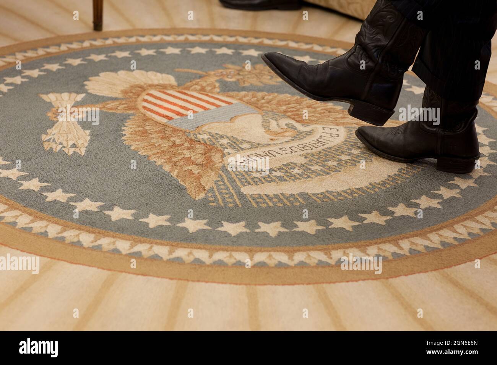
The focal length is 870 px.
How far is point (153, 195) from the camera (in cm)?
191.4
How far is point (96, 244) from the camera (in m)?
1.759
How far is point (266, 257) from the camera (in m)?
1.752
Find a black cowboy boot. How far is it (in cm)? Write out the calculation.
Location: (431, 136)
Edges: (361, 141), (475, 133)
Size in the image = √((475 − 361)² + (141 − 133)²) = 114 px
Physical size ≈ 27.5 cm
Distance from the camera = focal length × physical size / size in the image = 870 × 27.5 / 114 = 209.9 cm
